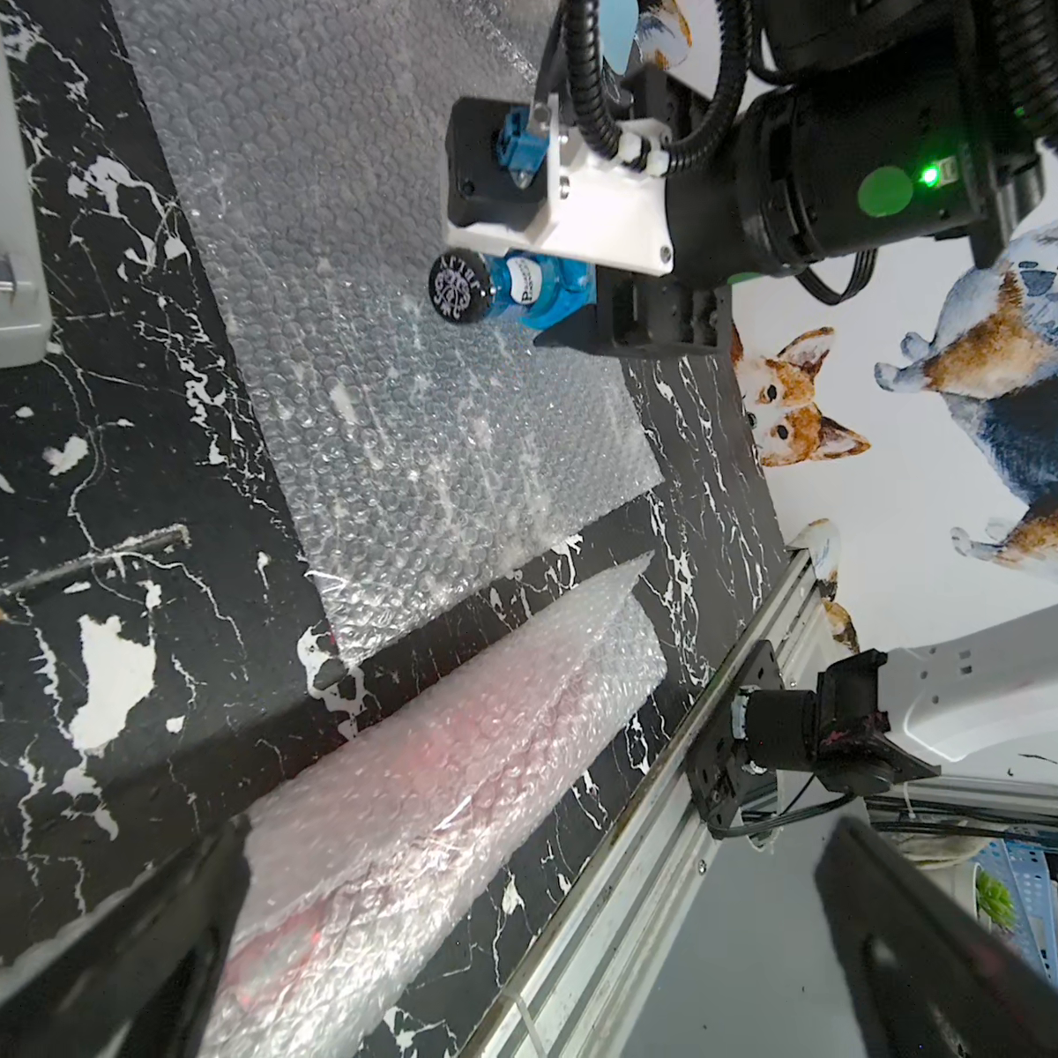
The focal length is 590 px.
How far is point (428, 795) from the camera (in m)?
0.219
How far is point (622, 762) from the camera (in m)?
0.406
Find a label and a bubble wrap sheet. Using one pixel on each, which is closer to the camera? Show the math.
Label: at (525, 273), depth ~ 24.6 cm
Bubble wrap sheet: at (378, 843), depth ~ 20.1 cm
Comparison: 20.1 < 24.6
Answer: bubble wrap sheet
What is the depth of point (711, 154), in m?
0.207
